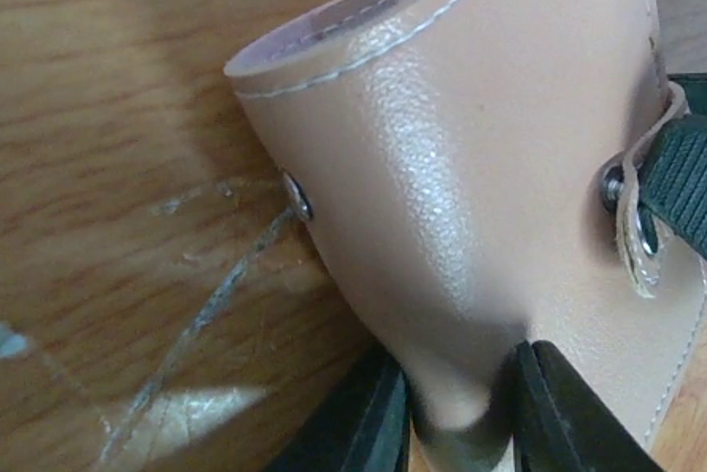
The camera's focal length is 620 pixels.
The leather cover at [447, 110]: lateral and vertical shift needed to align the TCP in cm? Answer: left 0.1 centimetres; up 4.4 centimetres
